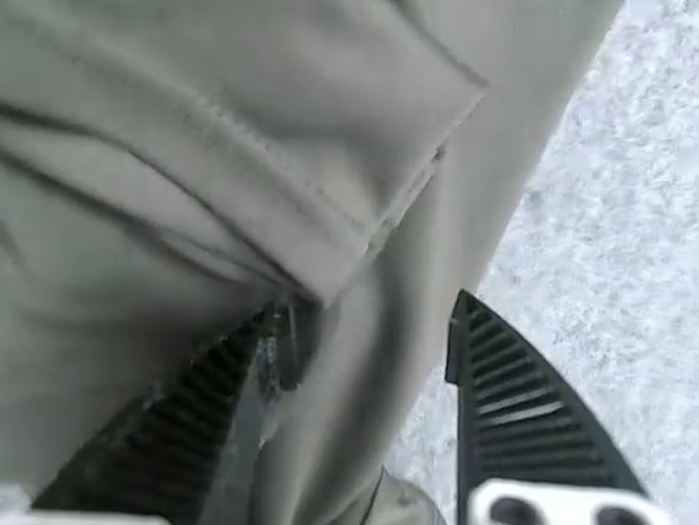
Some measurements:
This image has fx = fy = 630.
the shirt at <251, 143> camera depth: 11.9 centimeters.
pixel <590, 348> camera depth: 23.7 centimeters.
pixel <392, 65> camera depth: 12.4 centimeters.
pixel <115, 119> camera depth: 11.0 centimeters.
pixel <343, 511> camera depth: 18.4 centimeters.
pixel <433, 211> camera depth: 15.3 centimeters.
